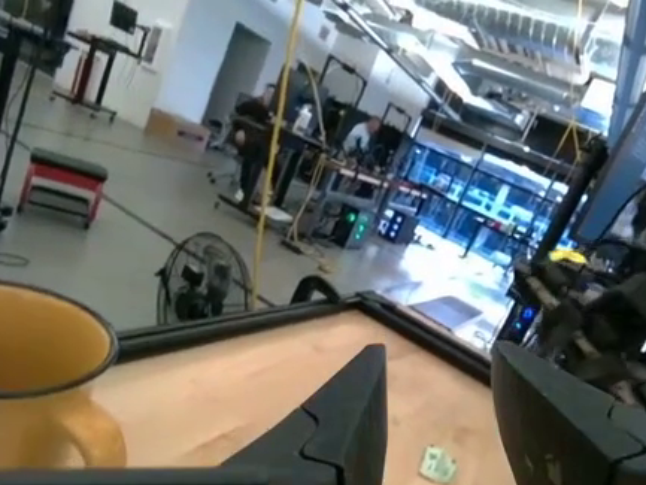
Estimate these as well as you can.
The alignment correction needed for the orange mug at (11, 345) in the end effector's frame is 23 cm to the left and 8 cm down.
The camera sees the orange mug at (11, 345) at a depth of 27 cm.
